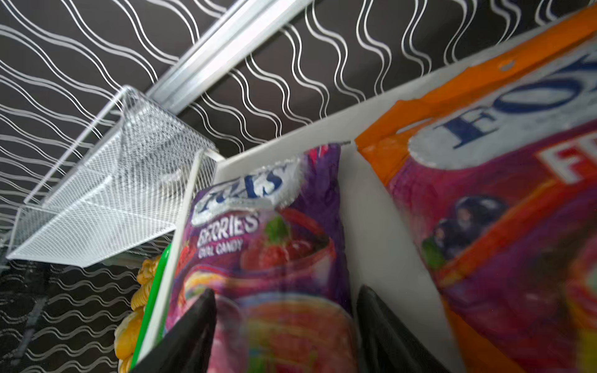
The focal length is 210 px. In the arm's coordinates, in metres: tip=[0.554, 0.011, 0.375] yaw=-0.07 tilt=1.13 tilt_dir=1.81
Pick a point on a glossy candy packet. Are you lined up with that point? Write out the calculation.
Glossy candy packet: pixel (268, 232)
Where the gripper would land if it went straight down: (285, 299)
Error right in the picture ≈ -0.002 m
Error up in the picture ≈ 0.026 m
Picture right, in the arm's axes = (cos(yaw), sin(yaw)) = (cos(-0.07), sin(-0.07)) = (0.998, -0.070)
Picture up, in the arm's axes = (-sin(yaw), cos(yaw)) = (0.070, 0.998)
Move = error right * picture right + error up * picture up = -0.002 * (0.998, -0.070) + 0.026 * (0.070, 0.998) = (0.000, 0.026) m
Target = tip + move = (0.554, 0.011) + (0.000, 0.026) = (0.554, 0.037) m
Length of the move = sqrt(0.000^2 + 0.026^2) = 0.026 m
Lined up (within 0.02 m)? 0.026 >= 0.02, so no
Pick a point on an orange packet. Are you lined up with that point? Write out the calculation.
Orange packet: pixel (501, 193)
Where the gripper would land if it went straight down: (285, 299)
Error right in the picture ≈ 0.083 m
Error up in the picture ≈ 0.022 m
Picture right, in the arm's axes = (cos(yaw), sin(yaw)) = (cos(-0.07), sin(-0.07)) = (0.998, -0.070)
Picture up, in the arm's axes = (-sin(yaw), cos(yaw)) = (0.070, 0.998)
Move = error right * picture right + error up * picture up = 0.083 * (0.998, -0.070) + 0.022 * (0.070, 0.998) = (0.084, 0.016) m
Target = tip + move = (0.554, 0.011) + (0.084, 0.016) = (0.638, 0.027) m
Length of the move = sqrt(0.084^2 + 0.016^2) = 0.086 m
Lined up (within 0.02 m)? 0.086 >= 0.02, so no
